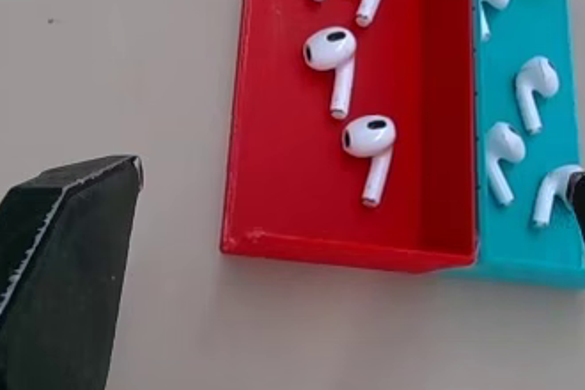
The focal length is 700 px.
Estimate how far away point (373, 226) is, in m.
0.240
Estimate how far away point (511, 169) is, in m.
0.270
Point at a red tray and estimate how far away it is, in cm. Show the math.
Position in the image: (293, 192)
Endpoints: (241, 31), (473, 53)
Span in pixels = sqrt((473 - 241)**2 + (53 - 31)**2) = 233 px
Real span ~ 8.1 cm
Depth = focal length * real span / span in pixels = 700 * 8.1 / 233 = 24.3 cm
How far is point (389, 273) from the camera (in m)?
0.242
